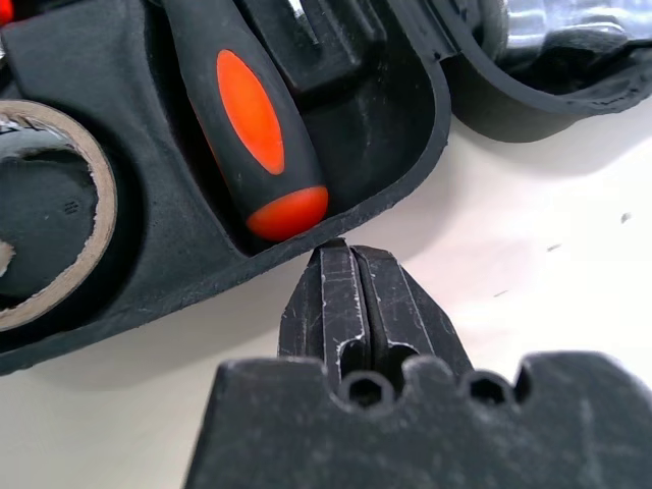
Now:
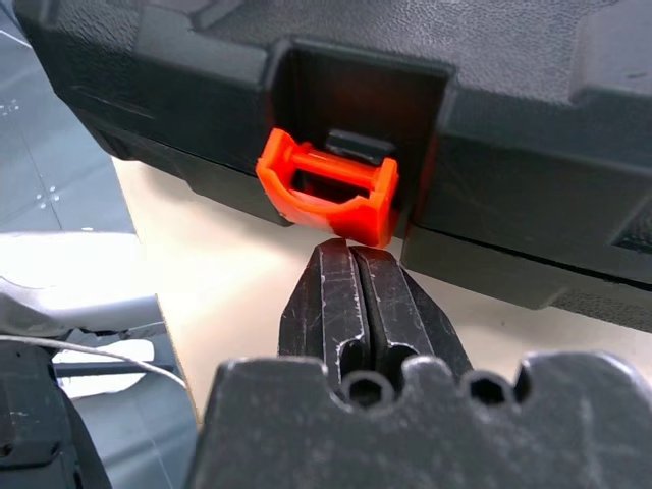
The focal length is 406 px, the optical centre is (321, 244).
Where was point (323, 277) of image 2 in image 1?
on the gripper
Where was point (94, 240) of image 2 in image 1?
out of view
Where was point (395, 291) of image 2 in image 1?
on the gripper
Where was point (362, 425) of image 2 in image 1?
on the gripper
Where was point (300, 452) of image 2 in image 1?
on the gripper
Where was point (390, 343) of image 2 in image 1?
on the gripper
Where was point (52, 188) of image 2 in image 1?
out of view
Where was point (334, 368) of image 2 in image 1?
on the gripper
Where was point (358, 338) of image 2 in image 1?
on the gripper
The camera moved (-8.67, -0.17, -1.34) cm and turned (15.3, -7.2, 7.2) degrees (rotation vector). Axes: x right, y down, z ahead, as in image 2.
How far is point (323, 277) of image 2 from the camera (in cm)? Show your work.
Match in image 1: it moves with the camera, so can't triangulate
Depth ~ 7.7 cm
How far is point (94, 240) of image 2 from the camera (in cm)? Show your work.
Match in image 1: out of view, so can't triangulate
Depth ~ 33.5 cm
